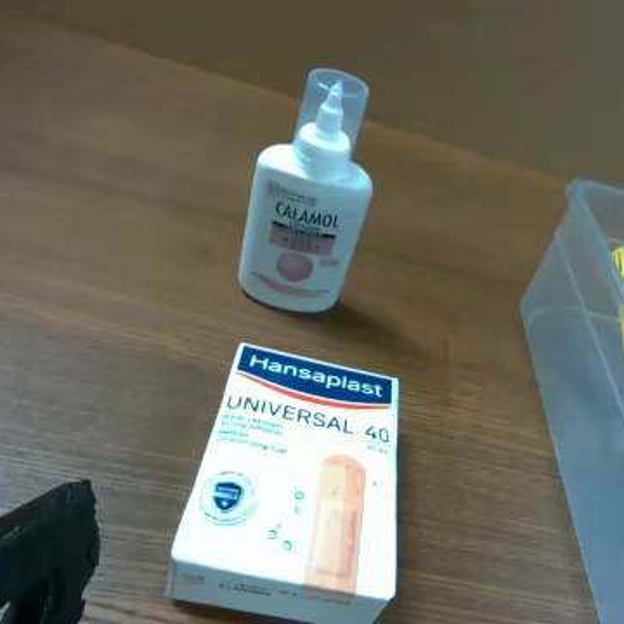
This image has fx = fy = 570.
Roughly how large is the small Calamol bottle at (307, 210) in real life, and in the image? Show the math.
Real size ≈ 13.8 cm
Edge pixels: (288, 310), (335, 72)
Apparent size = sqrt((335 - 288)^2 + (310 - 72)^2) = 243 px
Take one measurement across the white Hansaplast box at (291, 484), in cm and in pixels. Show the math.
Real size ≈ 7.9 cm
Edge pixels: (200, 469), (396, 503)
Apparent size = sqrt((396 - 200)^2 + (503 - 469)^2) = 199 px
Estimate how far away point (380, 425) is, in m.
0.25
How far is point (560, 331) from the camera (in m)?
0.34
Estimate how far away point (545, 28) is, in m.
0.53
